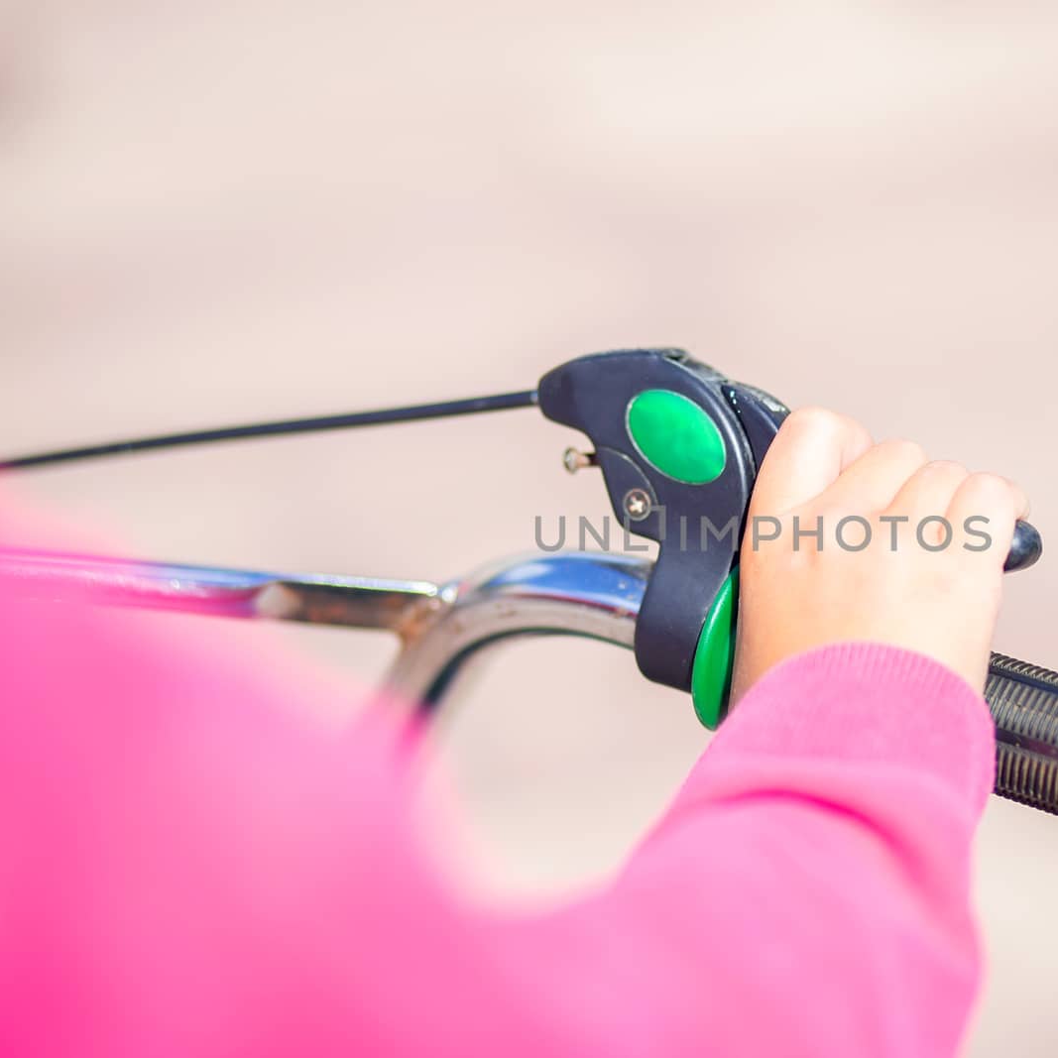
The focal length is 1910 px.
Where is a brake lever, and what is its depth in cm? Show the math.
Position in the image: (685, 497)
Endpoints: (629, 349), (724, 716)
Span in the image = √((724 − 629)² + (716 − 349)²) = 379 px
Actual span ≈ 8.3 cm
Distance = focal length × actual span ÷ span in the image = 1910 × 8.3 ÷ 379 = 41.8 cm
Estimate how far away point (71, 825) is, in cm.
28.2
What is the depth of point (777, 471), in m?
0.414
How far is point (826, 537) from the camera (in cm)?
40.4
